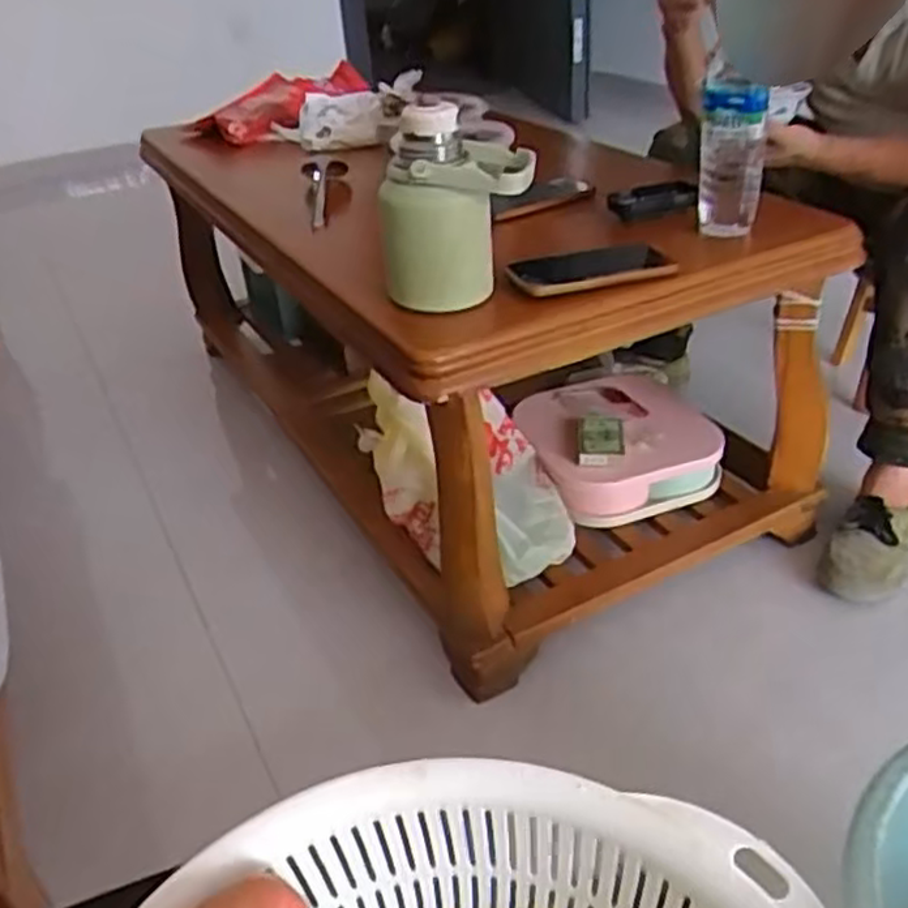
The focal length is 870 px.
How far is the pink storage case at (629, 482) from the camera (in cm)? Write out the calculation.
Edges: (524, 437), (725, 438)
Real span: about 26.9 cm
Apparent span = sqrt((725 - 524)^2 + (438 - 437)^2) = 201 px
Depth = focal length * real span / apparent span = 870 * 26.9 / 201 = 116.4 cm
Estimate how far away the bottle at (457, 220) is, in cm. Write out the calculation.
Edges: (450, 102), (450, 313)
Real span: about 19.1 cm
Apparent span = 313 - 102 = 211 px
Depth = focal length * real span / apparent span = 870 * 19.1 / 211 = 78.8 cm
